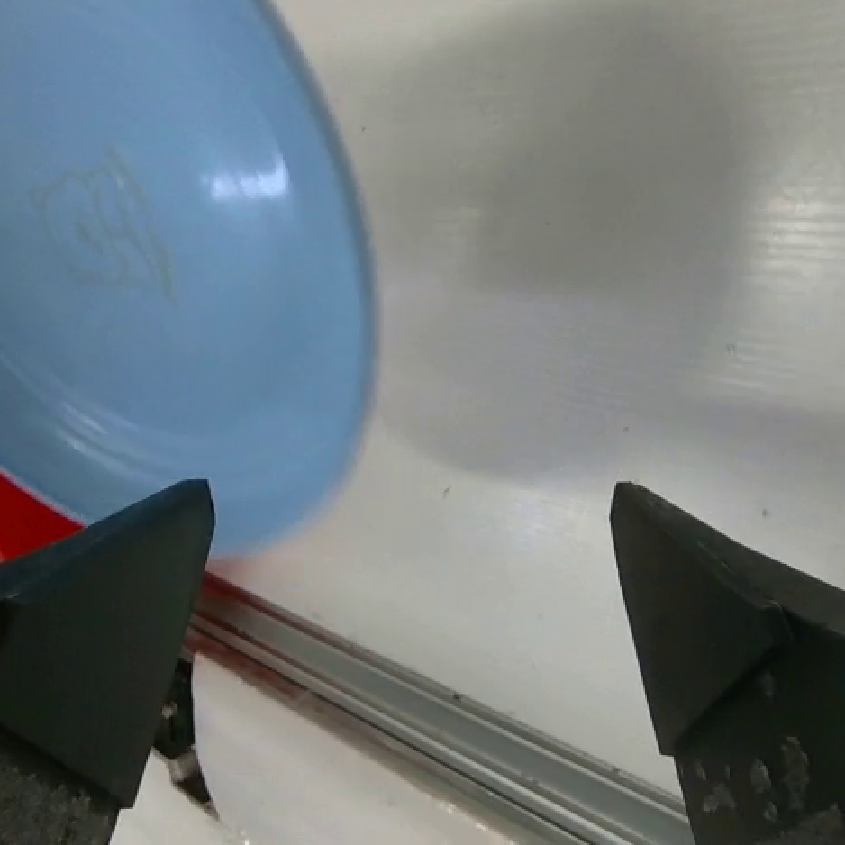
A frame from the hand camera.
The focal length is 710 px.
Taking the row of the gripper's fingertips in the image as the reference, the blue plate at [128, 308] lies above it.
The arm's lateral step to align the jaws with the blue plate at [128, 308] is 0.083m left.
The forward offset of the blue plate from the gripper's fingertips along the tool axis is 0.069m.
